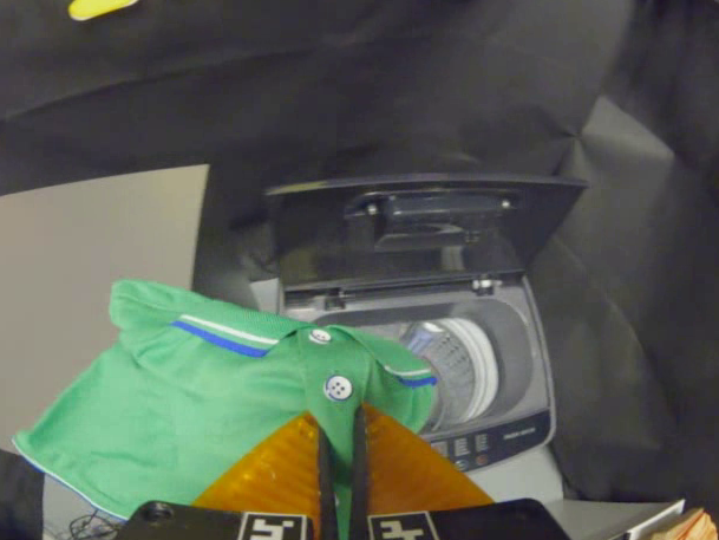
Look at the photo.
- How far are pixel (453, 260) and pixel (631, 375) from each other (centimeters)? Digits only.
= 68.4
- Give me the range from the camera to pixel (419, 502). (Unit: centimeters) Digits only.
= 7.7
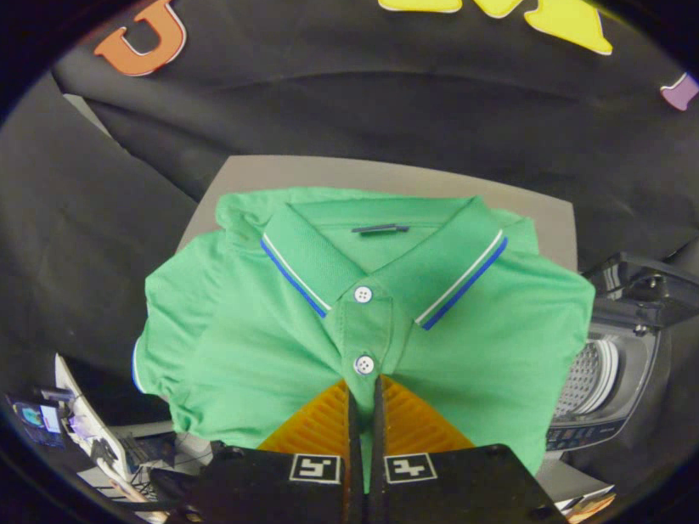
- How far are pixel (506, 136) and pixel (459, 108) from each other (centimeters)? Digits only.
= 14.3
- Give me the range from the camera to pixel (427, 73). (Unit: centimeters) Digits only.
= 36.1
